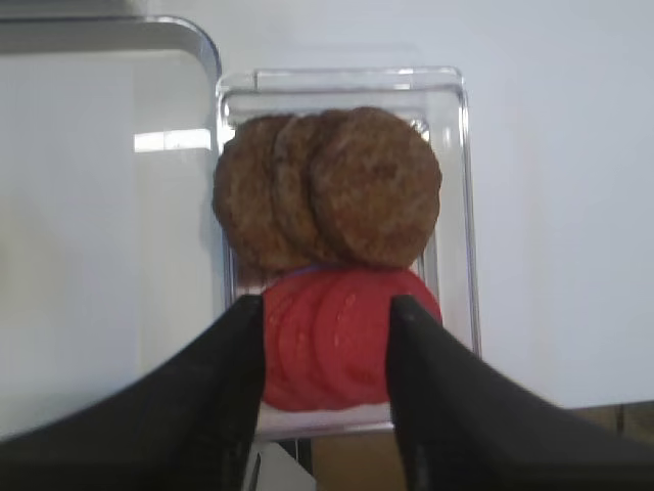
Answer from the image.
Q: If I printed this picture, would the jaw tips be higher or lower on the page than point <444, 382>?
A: The jaw tips are higher in the picture.
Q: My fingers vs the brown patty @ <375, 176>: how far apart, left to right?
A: 2.5 cm to the right, approximately.
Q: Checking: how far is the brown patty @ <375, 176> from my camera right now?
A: Somewhere near 26.2 cm.
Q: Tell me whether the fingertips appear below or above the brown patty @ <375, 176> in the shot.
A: In the shot, the fingertips are below the brown patty @ <375, 176>.
